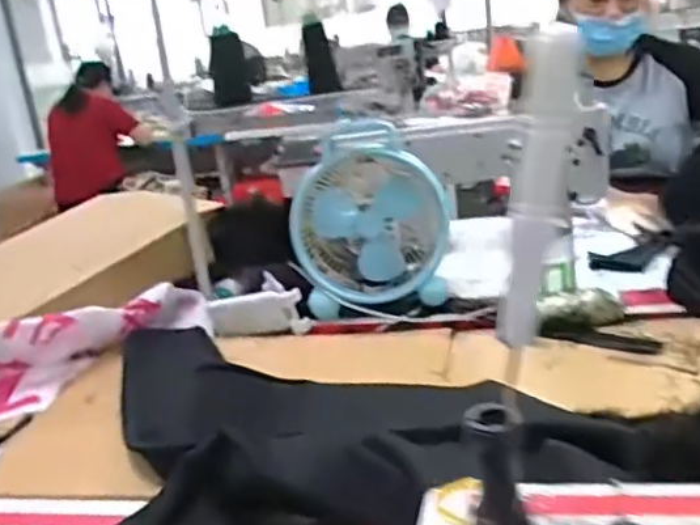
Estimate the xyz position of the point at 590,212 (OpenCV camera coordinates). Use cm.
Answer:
(39.8, -8.2, 122.6)

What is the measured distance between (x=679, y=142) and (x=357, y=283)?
788 mm

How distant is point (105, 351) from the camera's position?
3.215 feet

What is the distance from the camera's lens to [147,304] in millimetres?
994

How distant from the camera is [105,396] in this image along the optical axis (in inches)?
35.47

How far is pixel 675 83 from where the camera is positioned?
4.721 feet

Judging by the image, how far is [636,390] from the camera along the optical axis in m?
0.740

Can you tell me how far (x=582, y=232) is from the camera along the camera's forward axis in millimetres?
1202

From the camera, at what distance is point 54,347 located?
92.1 centimetres

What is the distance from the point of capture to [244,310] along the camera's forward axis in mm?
1013

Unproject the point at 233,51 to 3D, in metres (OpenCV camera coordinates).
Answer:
(-0.155, -0.280, 0.978)

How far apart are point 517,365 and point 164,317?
0.489m

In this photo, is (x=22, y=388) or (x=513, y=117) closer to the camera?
(x=22, y=388)

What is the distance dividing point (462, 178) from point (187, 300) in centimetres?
46.5

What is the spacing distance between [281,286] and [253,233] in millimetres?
300

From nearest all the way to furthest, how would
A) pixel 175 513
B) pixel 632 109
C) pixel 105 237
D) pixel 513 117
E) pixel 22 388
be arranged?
pixel 175 513 < pixel 22 388 < pixel 513 117 < pixel 105 237 < pixel 632 109

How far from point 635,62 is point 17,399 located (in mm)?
1254

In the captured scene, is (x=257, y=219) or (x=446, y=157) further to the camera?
(x=257, y=219)

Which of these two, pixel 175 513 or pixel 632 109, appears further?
pixel 632 109

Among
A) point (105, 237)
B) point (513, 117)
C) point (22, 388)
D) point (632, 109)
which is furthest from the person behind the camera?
point (632, 109)

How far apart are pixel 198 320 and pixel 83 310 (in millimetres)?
153

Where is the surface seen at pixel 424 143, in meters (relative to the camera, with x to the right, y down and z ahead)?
(0.118, -0.189, 1.170)

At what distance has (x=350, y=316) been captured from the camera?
1.035 m
